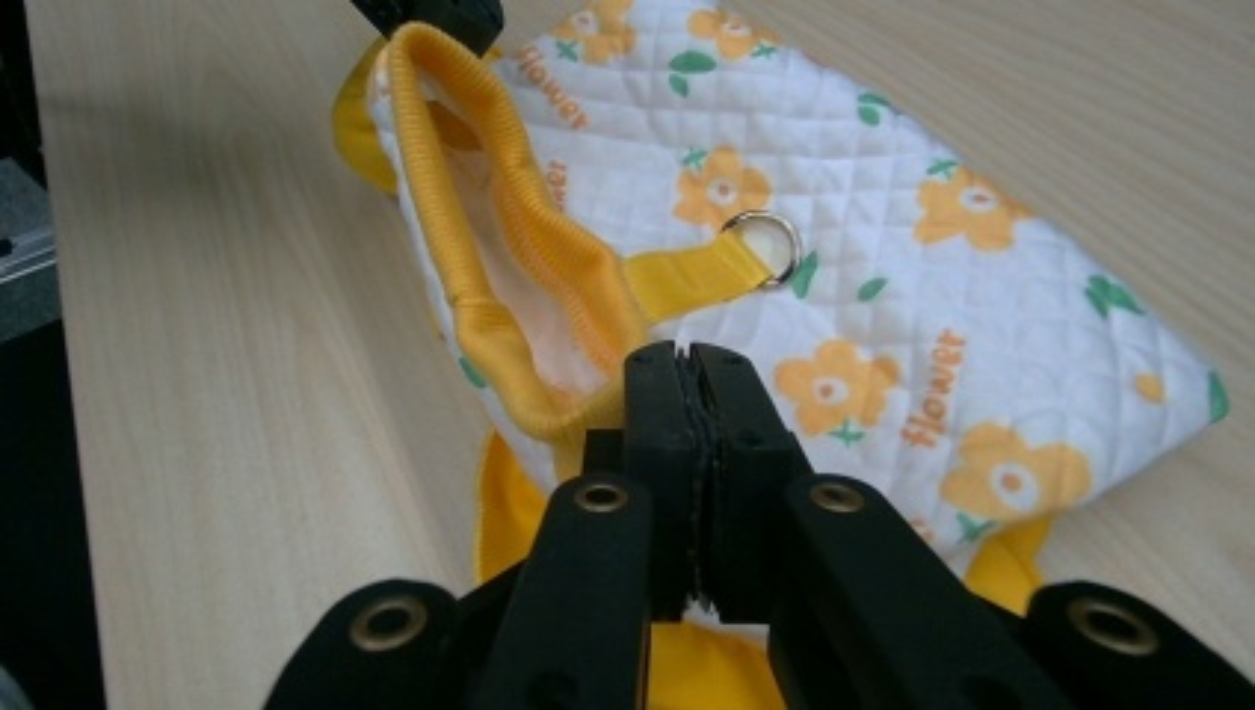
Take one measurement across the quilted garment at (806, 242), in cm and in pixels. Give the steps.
Physical size ≈ 19.2 cm
Edges: (548, 35), (1109, 486)
Size in the image = sqrt((1109 - 548)^2 + (486 - 35)^2) = 720 px
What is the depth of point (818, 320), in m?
0.17
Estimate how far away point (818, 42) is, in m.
0.26
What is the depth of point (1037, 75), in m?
0.24
